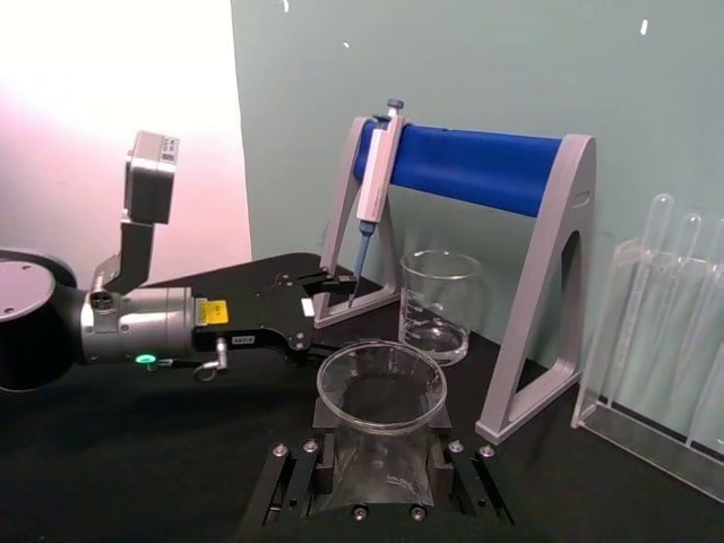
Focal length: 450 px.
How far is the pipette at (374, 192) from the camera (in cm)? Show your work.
Actual size ≈ 3.1 cm
Endpoints: (360, 189), (386, 196)
Size in the image = √((386 - 360)² + (196 - 189)²) = 27 px
Distance from the camera = focal length × actual size / size in the image = 450 × 3.1 / 27 = 51.7 cm
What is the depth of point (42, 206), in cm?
84.9
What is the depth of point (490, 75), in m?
0.51
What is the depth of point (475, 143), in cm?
42.9
